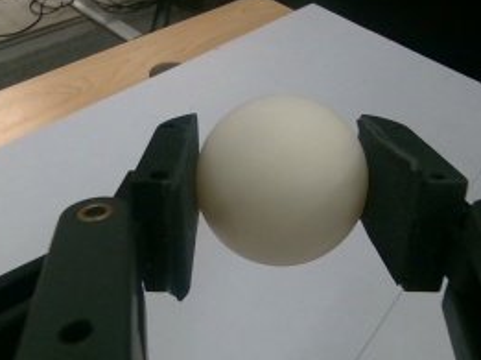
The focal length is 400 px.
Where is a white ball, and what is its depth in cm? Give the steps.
Pixel: (281, 180)
Endpoints: (198, 180), (367, 180)
Size in the image = 367 - 198 = 169 px
Physical size ≈ 4.4 cm
Depth = focal length · physical size / size in the image = 400 · 4.4 / 169 = 10.4 cm
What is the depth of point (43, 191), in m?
0.294
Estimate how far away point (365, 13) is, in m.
1.265
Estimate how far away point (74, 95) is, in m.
0.407
